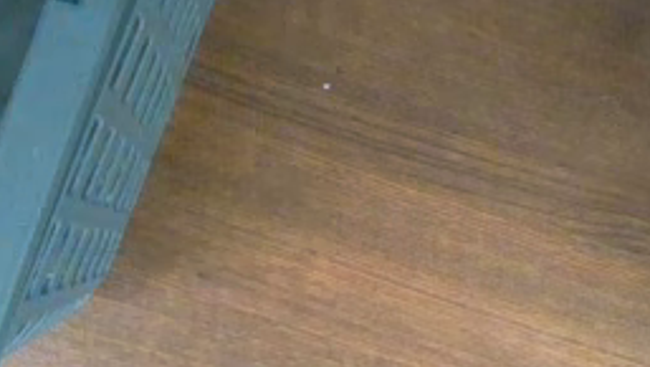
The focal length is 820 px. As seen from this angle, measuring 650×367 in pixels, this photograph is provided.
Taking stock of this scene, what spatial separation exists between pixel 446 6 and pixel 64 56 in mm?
316

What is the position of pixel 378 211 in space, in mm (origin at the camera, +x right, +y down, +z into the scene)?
(32, 16, 479)

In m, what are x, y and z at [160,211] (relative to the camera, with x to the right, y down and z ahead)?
(-0.087, 0.015, 0.480)

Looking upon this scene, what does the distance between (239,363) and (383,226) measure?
0.108 metres

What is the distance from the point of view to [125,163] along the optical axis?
1.248 feet

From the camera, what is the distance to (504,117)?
48.6 cm

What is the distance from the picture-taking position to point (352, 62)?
19.28 inches

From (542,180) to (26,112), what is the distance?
13.00 inches

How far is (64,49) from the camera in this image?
0.722 ft

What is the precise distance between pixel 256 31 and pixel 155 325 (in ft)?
0.567

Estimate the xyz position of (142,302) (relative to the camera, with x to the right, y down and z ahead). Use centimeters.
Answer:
(-9.5, 6.4, 47.4)

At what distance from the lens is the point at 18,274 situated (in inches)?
8.52

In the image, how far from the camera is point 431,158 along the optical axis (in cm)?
48.3

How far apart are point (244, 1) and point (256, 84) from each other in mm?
50

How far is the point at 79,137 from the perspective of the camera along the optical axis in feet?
0.739

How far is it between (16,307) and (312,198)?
27.0 cm

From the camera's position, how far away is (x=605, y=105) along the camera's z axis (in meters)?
0.487

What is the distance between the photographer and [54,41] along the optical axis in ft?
0.721
